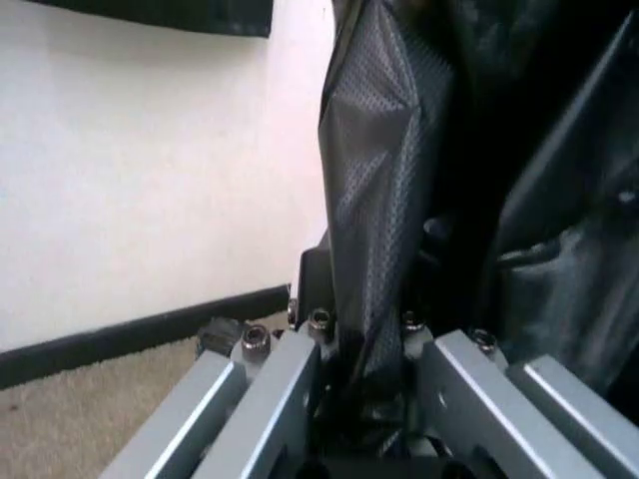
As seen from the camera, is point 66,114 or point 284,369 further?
point 66,114

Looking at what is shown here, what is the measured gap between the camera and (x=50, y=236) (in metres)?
0.418

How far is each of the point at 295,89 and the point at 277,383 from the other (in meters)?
0.468

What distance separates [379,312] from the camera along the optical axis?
0.285 feet

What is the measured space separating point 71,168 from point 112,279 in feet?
0.467

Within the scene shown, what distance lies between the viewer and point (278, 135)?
0.518m

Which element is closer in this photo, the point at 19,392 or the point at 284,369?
the point at 284,369

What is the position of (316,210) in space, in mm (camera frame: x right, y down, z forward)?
(-2, -46, 625)

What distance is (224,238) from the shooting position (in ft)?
1.813

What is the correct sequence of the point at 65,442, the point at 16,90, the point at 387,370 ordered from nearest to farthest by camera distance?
the point at 387,370
the point at 16,90
the point at 65,442

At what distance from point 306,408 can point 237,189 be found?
470 millimetres

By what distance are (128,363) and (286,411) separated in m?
0.577

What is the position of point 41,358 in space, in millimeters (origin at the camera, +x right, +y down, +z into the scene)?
(-411, 130, 479)

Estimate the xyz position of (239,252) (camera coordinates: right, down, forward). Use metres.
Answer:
(-0.140, 0.015, 0.582)

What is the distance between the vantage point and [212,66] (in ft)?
1.399

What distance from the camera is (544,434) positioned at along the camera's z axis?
0.061 metres

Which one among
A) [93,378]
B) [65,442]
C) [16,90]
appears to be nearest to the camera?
[16,90]

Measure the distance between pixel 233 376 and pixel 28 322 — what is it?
0.539 metres

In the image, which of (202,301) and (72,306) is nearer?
(72,306)

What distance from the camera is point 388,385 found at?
3.53 inches

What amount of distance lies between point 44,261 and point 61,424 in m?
0.179

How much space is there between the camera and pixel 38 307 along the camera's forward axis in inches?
17.67

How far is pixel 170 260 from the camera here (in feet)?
1.712
